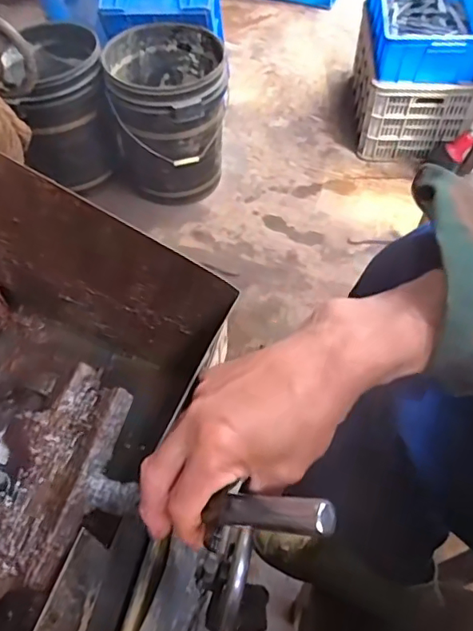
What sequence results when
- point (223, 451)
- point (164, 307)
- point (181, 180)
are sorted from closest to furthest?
1. point (223, 451)
2. point (164, 307)
3. point (181, 180)

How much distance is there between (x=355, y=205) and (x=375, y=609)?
1.46 metres

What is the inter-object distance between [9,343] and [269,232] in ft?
4.14

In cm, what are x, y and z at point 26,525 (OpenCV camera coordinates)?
(-14.8, 14.7, 35.9)

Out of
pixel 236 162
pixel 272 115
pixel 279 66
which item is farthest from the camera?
pixel 279 66

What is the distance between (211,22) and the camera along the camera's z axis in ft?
5.69

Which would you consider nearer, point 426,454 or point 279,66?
point 426,454

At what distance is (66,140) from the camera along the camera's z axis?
67.77 inches

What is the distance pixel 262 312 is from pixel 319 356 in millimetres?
1277

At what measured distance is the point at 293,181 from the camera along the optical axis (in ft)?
6.52

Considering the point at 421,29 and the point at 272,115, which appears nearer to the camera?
the point at 421,29

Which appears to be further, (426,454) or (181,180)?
(181,180)

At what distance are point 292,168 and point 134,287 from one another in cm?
162.3

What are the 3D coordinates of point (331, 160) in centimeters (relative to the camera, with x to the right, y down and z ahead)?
(35.4, -58.1, 205.8)

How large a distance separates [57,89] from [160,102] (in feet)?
1.13

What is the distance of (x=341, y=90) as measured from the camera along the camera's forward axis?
7.722ft

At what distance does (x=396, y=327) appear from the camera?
300 mm

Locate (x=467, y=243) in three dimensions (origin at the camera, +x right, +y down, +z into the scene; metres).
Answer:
(0.121, -0.038, 0.290)

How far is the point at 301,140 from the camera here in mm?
2120

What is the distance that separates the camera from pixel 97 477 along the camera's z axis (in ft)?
1.24

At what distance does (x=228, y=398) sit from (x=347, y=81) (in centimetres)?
236.9

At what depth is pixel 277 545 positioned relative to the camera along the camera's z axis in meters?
0.71

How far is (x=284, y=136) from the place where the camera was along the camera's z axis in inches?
84.68
